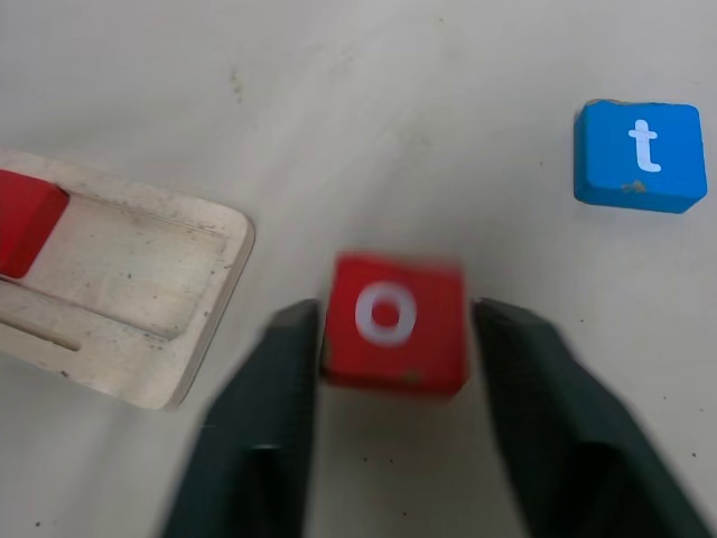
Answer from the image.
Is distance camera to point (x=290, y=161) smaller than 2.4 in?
no
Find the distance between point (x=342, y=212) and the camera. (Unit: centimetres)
approx. 13.5 cm
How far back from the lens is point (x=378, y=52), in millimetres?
approx. 158 mm
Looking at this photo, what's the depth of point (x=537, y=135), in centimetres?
approx. 13.9 cm
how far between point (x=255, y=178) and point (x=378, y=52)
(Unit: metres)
approx. 0.065 m
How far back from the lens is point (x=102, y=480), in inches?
approx. 4.5 in
